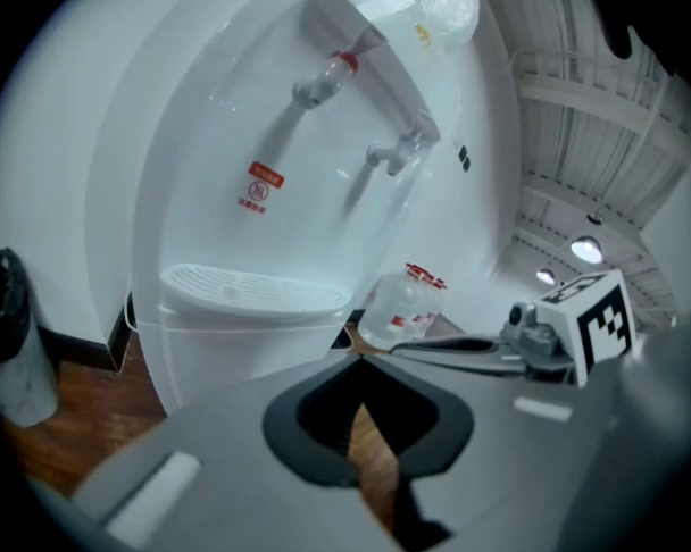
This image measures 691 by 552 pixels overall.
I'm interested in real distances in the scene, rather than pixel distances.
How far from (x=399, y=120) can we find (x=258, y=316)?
285mm

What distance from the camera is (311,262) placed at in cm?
22.4

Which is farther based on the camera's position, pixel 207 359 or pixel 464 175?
pixel 464 175

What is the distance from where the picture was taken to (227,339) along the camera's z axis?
0.168 meters

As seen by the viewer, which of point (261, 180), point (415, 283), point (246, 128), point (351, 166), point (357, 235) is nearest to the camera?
point (246, 128)

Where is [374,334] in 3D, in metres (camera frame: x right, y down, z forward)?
(0.161, 0.327, 0.920)

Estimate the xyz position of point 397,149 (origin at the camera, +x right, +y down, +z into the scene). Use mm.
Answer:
(57, -139, 157)

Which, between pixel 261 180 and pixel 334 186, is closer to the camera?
pixel 261 180

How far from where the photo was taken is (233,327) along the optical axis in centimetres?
16.5

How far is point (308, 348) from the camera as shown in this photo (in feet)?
0.887

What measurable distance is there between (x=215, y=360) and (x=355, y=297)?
0.720ft

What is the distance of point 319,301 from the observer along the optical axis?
0.691 ft

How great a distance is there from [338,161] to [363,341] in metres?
0.910

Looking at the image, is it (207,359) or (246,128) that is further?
(207,359)

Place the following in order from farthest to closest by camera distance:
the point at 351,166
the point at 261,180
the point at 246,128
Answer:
the point at 351,166 → the point at 261,180 → the point at 246,128

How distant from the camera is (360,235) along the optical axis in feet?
0.798

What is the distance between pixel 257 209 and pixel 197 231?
0.195 feet

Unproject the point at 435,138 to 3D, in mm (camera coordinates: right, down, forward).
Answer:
(131, -200, 188)

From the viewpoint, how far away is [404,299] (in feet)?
2.866

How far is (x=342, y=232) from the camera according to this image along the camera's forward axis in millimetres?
226

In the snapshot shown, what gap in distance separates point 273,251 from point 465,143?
4.849 ft

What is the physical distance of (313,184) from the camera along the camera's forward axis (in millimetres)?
169

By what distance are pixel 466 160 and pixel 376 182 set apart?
1.372 meters
